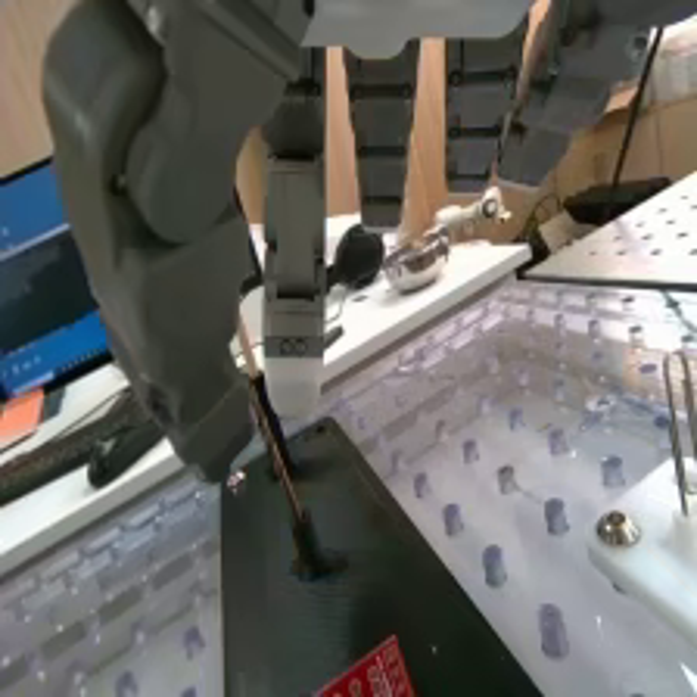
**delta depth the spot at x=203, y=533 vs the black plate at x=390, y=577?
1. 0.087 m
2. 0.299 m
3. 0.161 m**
1

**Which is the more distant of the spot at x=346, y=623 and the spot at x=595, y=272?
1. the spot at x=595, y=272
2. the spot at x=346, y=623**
1

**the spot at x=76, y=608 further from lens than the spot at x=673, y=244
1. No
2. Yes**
1

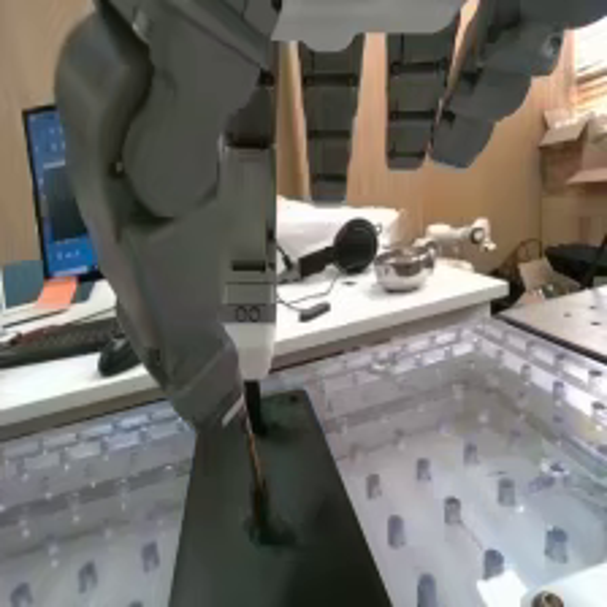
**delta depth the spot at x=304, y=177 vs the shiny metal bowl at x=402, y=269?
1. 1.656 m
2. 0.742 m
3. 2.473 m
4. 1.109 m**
1

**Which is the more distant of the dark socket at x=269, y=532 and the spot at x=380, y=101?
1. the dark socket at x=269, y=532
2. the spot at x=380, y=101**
2

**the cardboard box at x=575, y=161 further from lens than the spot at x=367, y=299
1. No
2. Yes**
2

